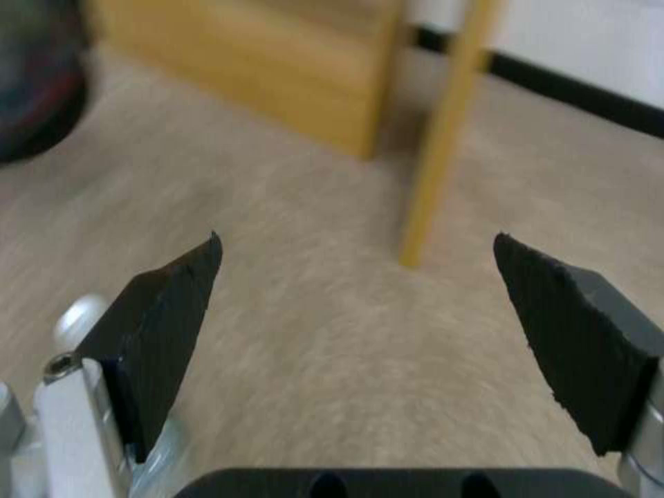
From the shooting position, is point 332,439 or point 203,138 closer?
point 332,439

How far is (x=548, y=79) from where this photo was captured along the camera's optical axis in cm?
70.2

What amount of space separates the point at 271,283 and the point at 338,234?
0.090 meters

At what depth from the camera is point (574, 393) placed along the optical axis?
89 mm

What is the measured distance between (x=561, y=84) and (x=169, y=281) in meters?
0.843

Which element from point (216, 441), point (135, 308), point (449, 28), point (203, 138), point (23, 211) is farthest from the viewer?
point (449, 28)

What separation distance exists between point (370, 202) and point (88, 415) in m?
0.371

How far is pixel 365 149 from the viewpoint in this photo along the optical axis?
46.1 centimetres

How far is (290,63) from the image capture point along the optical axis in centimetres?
45.2

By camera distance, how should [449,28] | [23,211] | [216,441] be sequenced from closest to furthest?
[216,441] → [23,211] → [449,28]

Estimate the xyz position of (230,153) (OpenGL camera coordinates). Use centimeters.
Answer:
(-13.1, 9.2, -42.8)

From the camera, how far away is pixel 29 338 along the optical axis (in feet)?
0.838

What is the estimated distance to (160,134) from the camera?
1.410ft

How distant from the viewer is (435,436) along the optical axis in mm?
261

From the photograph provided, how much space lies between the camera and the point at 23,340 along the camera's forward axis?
254mm

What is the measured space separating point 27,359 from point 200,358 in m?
0.123

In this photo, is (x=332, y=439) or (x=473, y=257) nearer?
(x=332, y=439)

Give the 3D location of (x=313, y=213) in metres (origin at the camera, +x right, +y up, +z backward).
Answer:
(-0.023, 0.031, -0.388)

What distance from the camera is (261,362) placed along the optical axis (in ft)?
0.900

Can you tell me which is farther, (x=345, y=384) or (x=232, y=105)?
(x=232, y=105)

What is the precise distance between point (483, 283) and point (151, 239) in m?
0.345

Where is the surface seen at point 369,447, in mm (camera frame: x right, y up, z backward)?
(26, -111, -249)

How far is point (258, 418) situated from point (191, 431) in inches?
1.84
